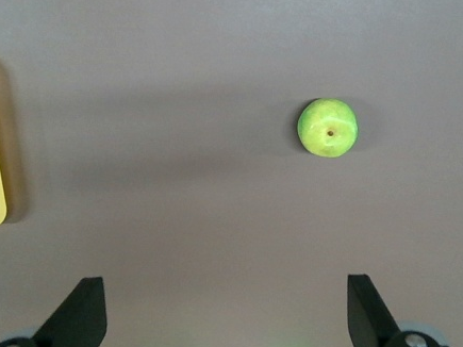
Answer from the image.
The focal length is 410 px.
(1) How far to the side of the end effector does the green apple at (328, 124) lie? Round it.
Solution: About 0.11m to the right.
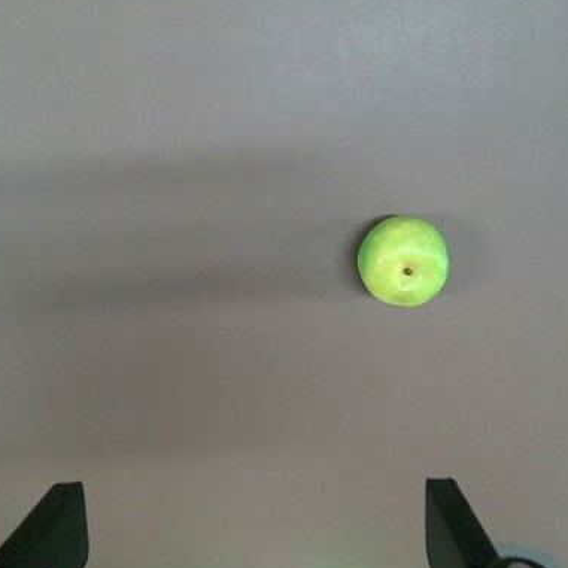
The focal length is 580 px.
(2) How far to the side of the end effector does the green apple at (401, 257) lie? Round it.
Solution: About 0.11m to the right.
